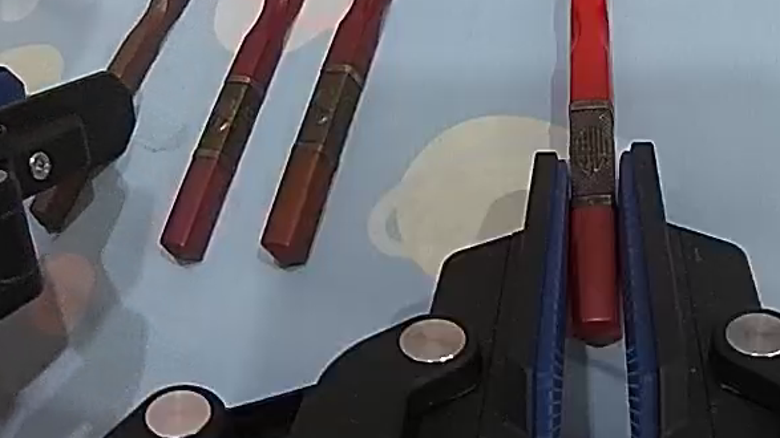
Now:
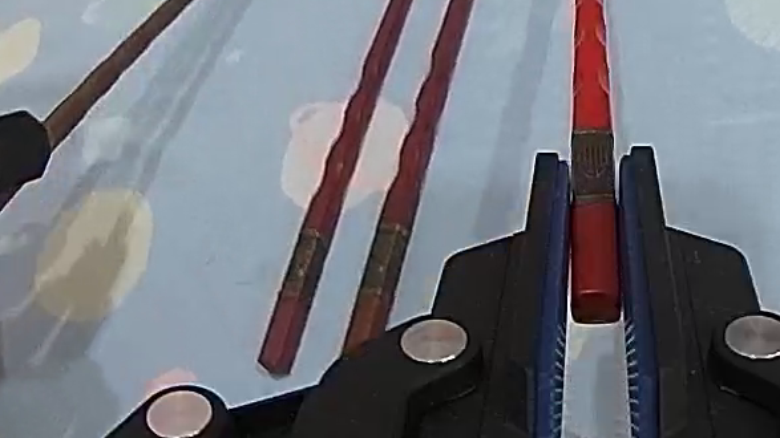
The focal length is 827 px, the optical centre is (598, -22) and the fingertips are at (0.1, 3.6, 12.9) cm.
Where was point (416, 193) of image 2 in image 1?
[375, 29]
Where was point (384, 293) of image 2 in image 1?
[326, 150]
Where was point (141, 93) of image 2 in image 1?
out of view
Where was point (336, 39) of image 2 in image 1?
out of view
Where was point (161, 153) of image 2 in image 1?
[90, 4]
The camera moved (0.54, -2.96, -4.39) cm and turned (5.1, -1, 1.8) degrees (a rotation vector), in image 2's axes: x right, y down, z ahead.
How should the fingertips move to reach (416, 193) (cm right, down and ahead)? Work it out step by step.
Same point in image 1: (375, 29)
Lens distortion: too large to triangulate
Depth by eye ≈ 20.7 cm
Right of the camera ≈ -4.7 cm
Down from the camera ≈ 5.6 cm
Offset = (right, down, depth) − fingertips = (-4.7, 5.6, 20.7) − (0.1, 3.6, 12.9) = (-4.8, 2.0, 7.8) cm
Would the fingertips close on that exact spot? no
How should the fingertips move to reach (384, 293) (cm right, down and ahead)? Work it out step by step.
Same point in image 1: (326, 150)
Lens distortion: too large to triangulate
Depth by eye ≈ 18.4 cm
Right of the camera ≈ -5.1 cm
Down from the camera ≈ 7.6 cm
Offset = (right, down, depth) − fingertips = (-5.1, 7.6, 18.4) − (0.1, 3.6, 12.9) = (-5.2, 4.0, 5.5) cm
Would the fingertips close on that exact spot? no
